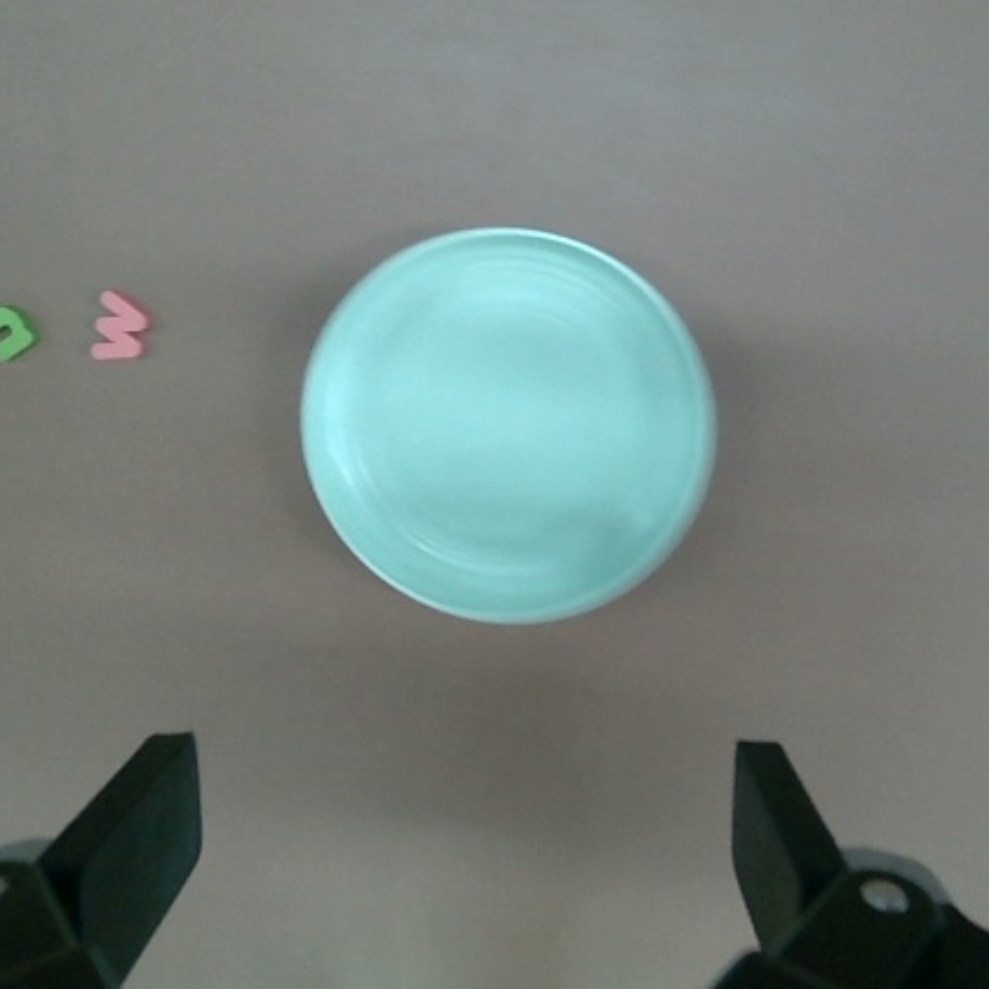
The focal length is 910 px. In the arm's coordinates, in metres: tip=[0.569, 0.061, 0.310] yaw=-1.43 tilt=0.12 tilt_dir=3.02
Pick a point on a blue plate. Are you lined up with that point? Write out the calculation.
Blue plate: at (510, 419)
Spot straight below the gripper: (525, 406)
Offset right in the image ≈ -0.007 m
Offset up in the image ≈ -0.007 m
Image right, in the arm's axes = (cos(yaw), sin(yaw)) = (cos(-1.43), sin(-1.43)) = (0.140, -0.990)
Image up, in the arm's axes = (-sin(yaw), cos(yaw)) = (0.990, 0.140)
Move = offset right × image right + offset up × image up = -0.007 × (0.140, -0.990) + (-0.007) × (0.990, 0.140) = (-0.008, 0.006) m
New position = tip + move = (0.569, 0.061) + (-0.008, 0.006) = (0.561, 0.067) m
Distance to move = √((-0.008)² + 0.006²) = 0.010 m
Lined up (within 0.02 m)? 0.010 < 0.02, so yes
